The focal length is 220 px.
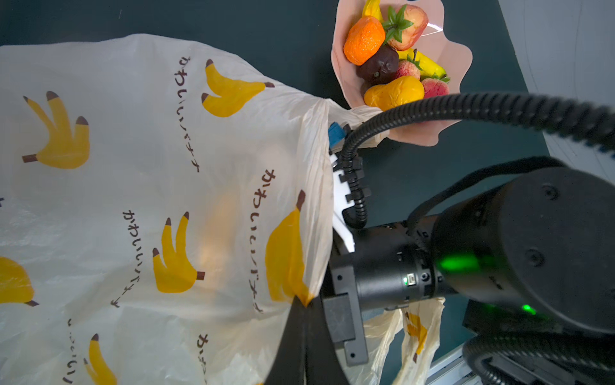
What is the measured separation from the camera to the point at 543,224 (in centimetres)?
8.7

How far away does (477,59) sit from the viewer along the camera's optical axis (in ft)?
1.543

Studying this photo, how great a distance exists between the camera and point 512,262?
8.3 cm

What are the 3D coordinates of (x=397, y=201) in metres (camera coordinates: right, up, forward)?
(0.159, -0.018, 0.371)

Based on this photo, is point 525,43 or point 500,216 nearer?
point 500,216

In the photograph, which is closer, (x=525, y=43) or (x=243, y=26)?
(x=243, y=26)

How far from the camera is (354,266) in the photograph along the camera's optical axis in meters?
0.141

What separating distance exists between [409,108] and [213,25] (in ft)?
1.170

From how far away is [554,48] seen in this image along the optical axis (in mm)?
480

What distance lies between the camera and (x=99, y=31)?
0.284 m

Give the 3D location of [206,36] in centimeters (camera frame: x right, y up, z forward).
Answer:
(-14.6, 21.3, 31.9)

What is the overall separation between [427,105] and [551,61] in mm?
694

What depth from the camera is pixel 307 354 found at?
0.066 m

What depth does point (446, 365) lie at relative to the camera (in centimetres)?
35.7

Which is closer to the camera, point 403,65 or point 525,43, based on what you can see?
point 403,65

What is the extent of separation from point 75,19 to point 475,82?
68.6 centimetres

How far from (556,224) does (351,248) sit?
92mm

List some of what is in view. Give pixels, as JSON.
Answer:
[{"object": "plastic bag", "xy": [139, 186]}]
